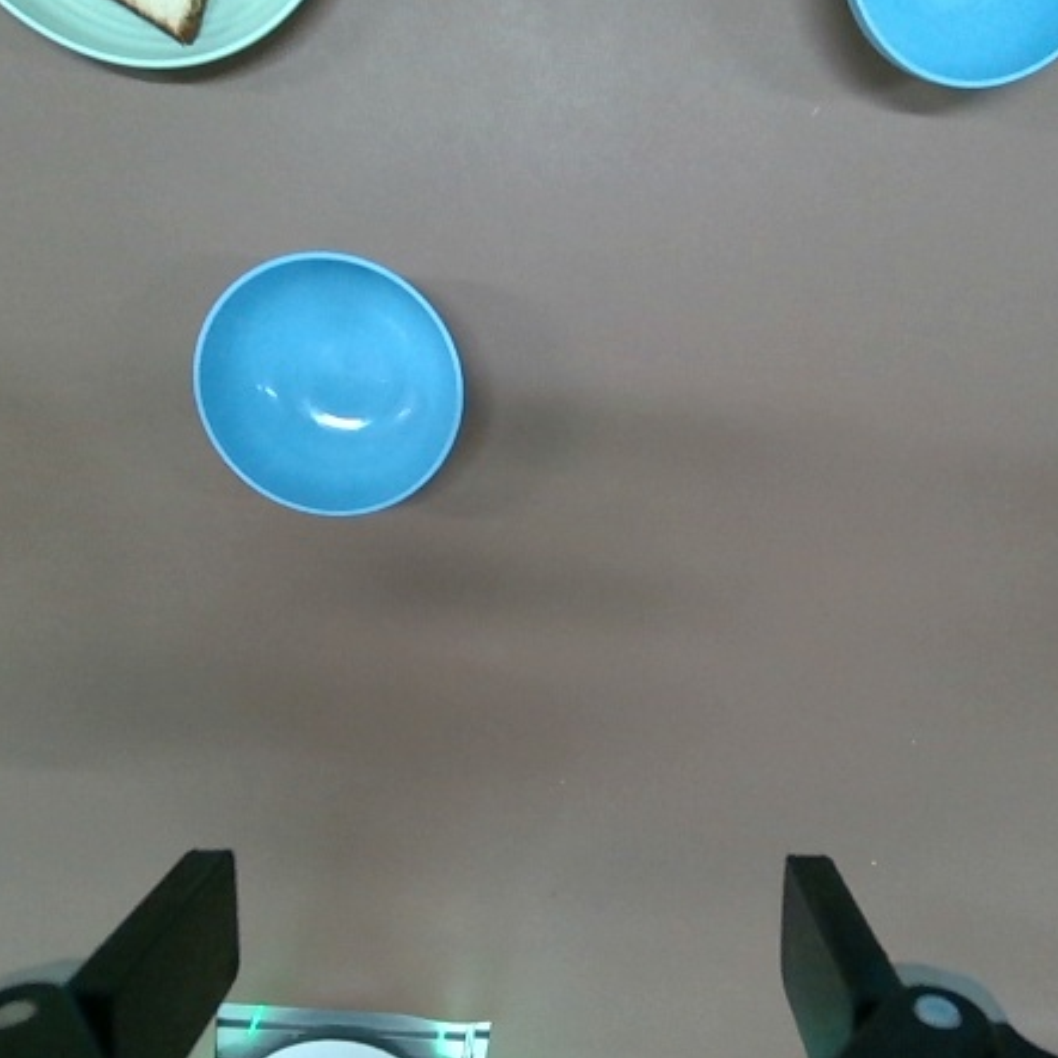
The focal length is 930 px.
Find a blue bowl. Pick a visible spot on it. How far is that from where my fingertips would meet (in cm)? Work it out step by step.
Where the fingertips would meet: at (515, 873), depth ≈ 16.4 cm
Blue bowl: at (330, 392), depth ≈ 50.1 cm
Ahead = object depth − fingertip depth = 50.1 − 16.4 = 33.7 cm
Right of the fingertips ≈ -12.1 cm
Down from the fingertips ≈ -13.3 cm
Straight-line distance = √(ahead² + right² + down²) = √(33.7² + (-12.1)² + (-13.3)²) = 38.2 cm
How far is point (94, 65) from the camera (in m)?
0.46
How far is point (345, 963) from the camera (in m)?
0.65
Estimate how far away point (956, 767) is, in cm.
62.0
